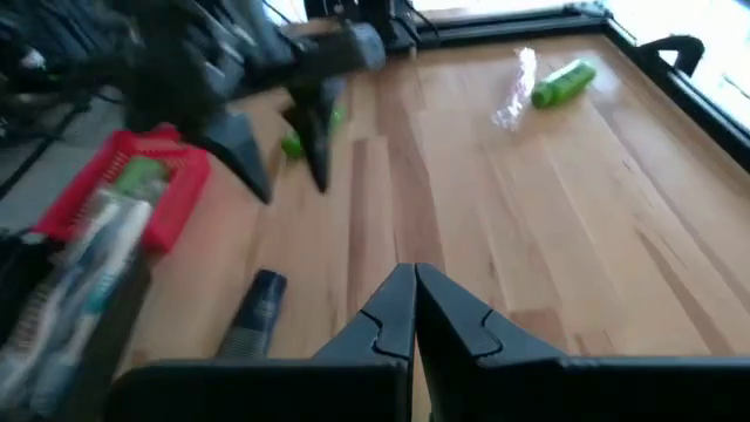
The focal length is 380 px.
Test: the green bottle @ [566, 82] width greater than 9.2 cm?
No

